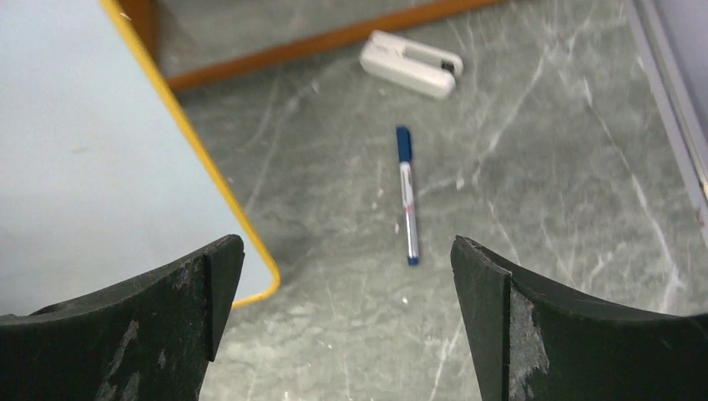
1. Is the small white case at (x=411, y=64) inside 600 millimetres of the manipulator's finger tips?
Yes.
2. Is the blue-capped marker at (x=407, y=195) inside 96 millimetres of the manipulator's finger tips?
No.
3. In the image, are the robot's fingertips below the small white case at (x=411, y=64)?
Yes.
